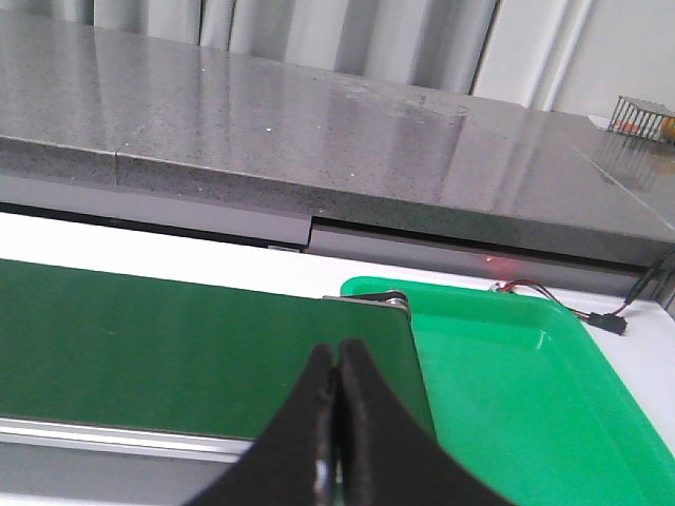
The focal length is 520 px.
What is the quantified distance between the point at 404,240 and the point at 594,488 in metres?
0.32

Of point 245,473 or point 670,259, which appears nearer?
point 245,473

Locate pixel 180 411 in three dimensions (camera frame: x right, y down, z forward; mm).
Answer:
(-94, 105, 321)

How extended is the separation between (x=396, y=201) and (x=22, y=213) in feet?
1.41

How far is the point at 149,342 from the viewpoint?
14.33 inches

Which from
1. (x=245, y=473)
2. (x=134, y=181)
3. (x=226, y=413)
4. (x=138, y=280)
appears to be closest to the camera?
(x=245, y=473)

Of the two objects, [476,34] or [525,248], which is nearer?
[525,248]

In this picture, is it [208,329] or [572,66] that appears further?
[572,66]

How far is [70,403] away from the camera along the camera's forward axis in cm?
31.1

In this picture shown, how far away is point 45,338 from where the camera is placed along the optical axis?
0.35 meters

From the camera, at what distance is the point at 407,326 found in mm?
433

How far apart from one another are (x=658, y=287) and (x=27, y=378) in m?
0.70

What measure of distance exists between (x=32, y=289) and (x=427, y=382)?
0.34m

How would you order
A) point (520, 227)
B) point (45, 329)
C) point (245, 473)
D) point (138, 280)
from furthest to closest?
point (520, 227) → point (138, 280) → point (45, 329) → point (245, 473)

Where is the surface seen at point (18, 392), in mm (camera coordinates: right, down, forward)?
(-187, 90, 311)

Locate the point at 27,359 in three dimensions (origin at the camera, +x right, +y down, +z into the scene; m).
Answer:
(-0.193, 0.075, 0.331)

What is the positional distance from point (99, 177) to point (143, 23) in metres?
0.61

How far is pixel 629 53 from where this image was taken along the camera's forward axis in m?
1.12

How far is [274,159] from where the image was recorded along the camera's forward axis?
62.8cm

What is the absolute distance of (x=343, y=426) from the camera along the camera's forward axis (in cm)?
9.0

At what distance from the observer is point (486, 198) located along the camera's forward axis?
2.107ft

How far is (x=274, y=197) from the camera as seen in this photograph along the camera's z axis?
59.2 cm

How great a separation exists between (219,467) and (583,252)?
50.6 centimetres
